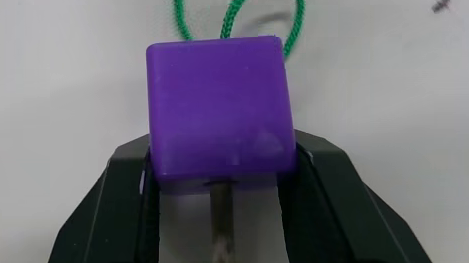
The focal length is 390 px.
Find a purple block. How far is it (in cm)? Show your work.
Position in the image: (221, 126)
Edges: (149, 119), (290, 108)
Size in pixels = √((290 − 149)² + (119 − 108)²) = 141 px
Real size ≈ 2.8 cm
Depth = focal length × real size / size in pixels = 390 × 2.8 / 141 = 7.7 cm
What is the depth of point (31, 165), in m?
0.101
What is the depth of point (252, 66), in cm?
8.1
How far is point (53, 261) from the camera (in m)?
0.061
